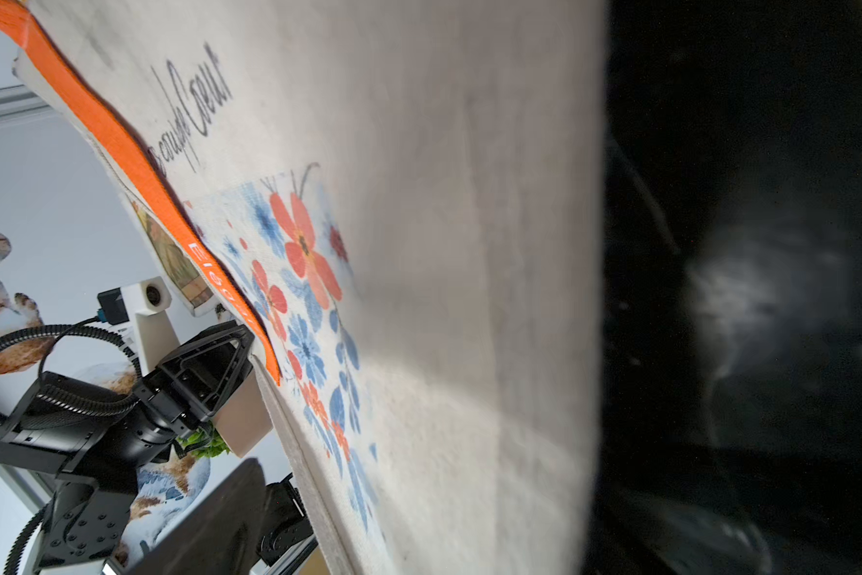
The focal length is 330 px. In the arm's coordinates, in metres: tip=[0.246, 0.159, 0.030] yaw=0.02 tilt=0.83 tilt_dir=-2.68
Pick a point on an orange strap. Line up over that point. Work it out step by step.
Orange strap: at (100, 123)
Going straight down, the gripper lands at: (440, 432)
Error right in the image ≈ -0.243 m
Error up in the image ≈ 0.032 m
Image right, in the arm's axes = (cos(yaw), sin(yaw)) = (cos(0.02), sin(0.02)) = (1.000, 0.020)
Image up, in the arm's axes = (-sin(yaw), cos(yaw)) = (-0.020, 1.000)
Move = error right × image right + error up × image up = -0.243 × (1.000, 0.020) + 0.032 × (-0.020, 1.000) = (-0.244, 0.027) m
Target = tip + move = (0.246, 0.159) + (-0.244, 0.027) = (0.002, 0.186) m
Distance to move = √((-0.244)² + 0.027²) = 0.245 m
Lined up to begin with (within 0.02 m)? 0.245 ≥ 0.02, so no
